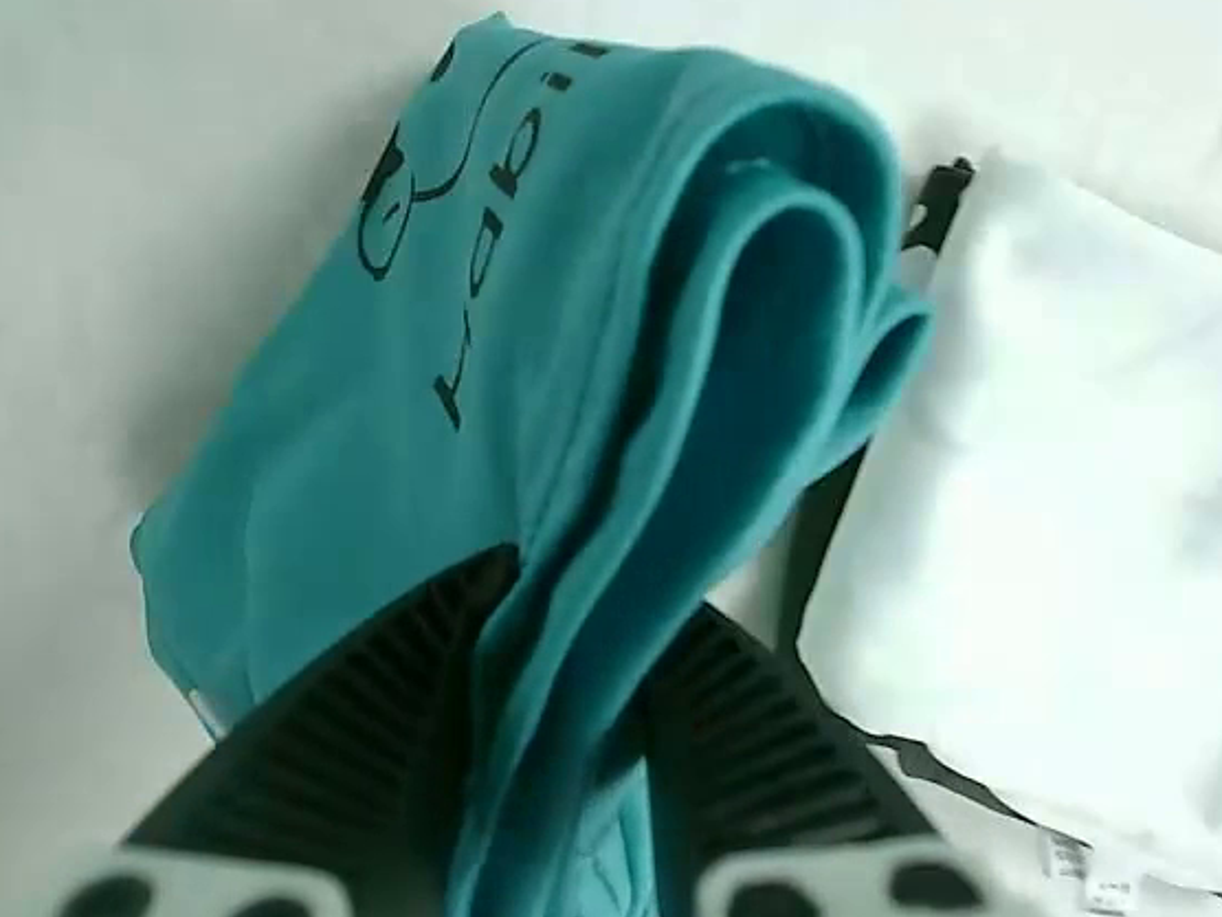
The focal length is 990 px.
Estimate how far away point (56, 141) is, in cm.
23.7
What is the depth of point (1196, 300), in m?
0.238
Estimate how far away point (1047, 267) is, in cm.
23.1
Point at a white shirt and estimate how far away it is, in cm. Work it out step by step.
Pixel: (1067, 553)
Edge pixels: (1030, 820), (1189, 243)
Apparent size = √((1189 - 1030)² + (820 - 243)²) = 599 px
True size ≈ 14.3 cm
Distance from the camera = focal length × true size / apparent size = 990 × 14.3 / 599 = 23.6 cm
